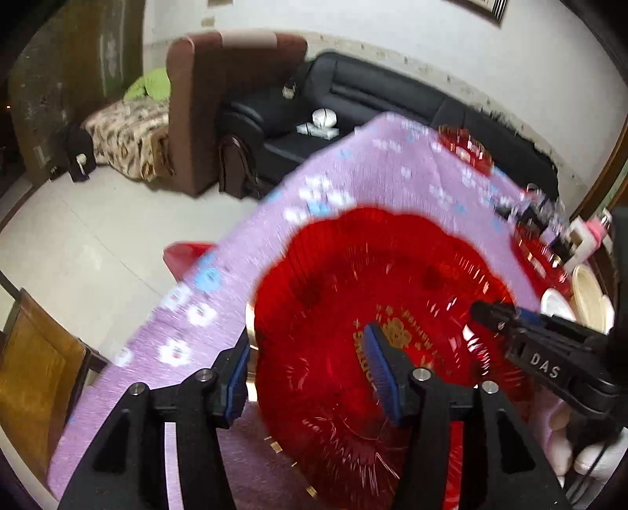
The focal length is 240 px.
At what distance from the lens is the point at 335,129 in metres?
1.207

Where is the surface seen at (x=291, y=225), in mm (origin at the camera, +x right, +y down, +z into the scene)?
(-19, -32, 201)

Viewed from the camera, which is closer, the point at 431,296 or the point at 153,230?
the point at 431,296

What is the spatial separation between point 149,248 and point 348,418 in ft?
4.036

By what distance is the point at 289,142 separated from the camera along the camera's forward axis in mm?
1040

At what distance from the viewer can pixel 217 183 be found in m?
1.351

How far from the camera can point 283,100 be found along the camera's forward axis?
1.087 meters

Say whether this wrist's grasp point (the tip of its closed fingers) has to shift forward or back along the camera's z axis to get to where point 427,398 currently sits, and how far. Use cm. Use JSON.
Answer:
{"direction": "back", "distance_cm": 7.0}

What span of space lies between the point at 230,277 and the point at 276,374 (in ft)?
0.243

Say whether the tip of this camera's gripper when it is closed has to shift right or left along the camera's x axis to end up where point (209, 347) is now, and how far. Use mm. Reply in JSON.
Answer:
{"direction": "left", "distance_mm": 61}

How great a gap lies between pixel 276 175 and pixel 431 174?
0.876m

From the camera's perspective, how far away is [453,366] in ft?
0.490

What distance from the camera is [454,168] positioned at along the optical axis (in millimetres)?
402

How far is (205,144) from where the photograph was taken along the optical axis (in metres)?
1.042

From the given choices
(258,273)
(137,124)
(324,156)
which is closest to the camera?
(258,273)

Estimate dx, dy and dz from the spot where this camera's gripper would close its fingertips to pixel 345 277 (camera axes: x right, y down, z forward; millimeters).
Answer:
(23, -25, 37)

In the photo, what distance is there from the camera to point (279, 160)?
1020mm

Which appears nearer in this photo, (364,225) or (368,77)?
(364,225)

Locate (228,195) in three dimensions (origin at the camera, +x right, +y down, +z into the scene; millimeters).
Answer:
(-501, -408, 1324)

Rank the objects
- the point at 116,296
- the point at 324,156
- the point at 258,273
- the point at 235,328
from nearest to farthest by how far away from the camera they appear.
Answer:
the point at 235,328 → the point at 258,273 → the point at 324,156 → the point at 116,296

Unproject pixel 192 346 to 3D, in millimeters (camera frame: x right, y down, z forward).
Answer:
(-73, 49, 126)

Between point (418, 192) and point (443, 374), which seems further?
point (418, 192)

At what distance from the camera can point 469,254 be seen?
17.1 cm

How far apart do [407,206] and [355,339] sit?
179 millimetres

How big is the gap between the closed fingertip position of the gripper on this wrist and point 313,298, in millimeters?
26

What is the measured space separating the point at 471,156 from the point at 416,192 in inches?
14.87

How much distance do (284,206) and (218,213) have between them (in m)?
1.150
